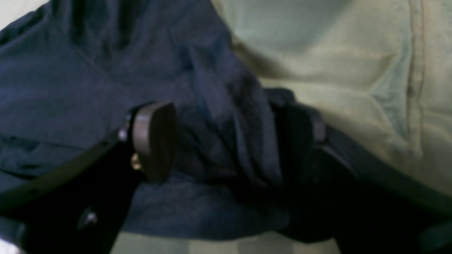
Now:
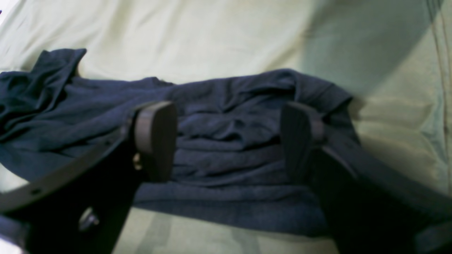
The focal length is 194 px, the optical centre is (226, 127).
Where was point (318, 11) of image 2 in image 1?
out of view
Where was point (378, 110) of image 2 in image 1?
[321, 66]
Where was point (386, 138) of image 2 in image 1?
[329, 106]
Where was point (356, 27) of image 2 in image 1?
out of view
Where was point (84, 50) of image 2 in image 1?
out of view
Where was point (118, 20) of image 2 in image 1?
out of view
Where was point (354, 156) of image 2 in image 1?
on the gripper
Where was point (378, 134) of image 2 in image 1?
[319, 100]
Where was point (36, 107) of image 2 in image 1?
out of view
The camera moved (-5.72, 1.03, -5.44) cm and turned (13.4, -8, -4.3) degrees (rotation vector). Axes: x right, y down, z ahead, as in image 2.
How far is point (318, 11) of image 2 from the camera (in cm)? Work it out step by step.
In image 1: out of view, so can't triangulate
Depth ≈ 21.2 cm
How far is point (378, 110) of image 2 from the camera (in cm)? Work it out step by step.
In image 1: (321, 66)
Lens distortion: small
With the camera's turn undone = (321, 66) rotated by (-13.4, 8, 4.3) degrees = (355, 119)
Parallax in x = 355 - 378 = -23 px
Pixels from centre = 355 - 226 = 129 px
Depth = (focal length × move right - pixels from centre × move ahead) / parallax = (194 × (-5.72) - 129 × (-5.44)) / (-23) = (-1109.68 - (-701.76)) / (-23) = -407.92 / (-23) = 17.7 cm
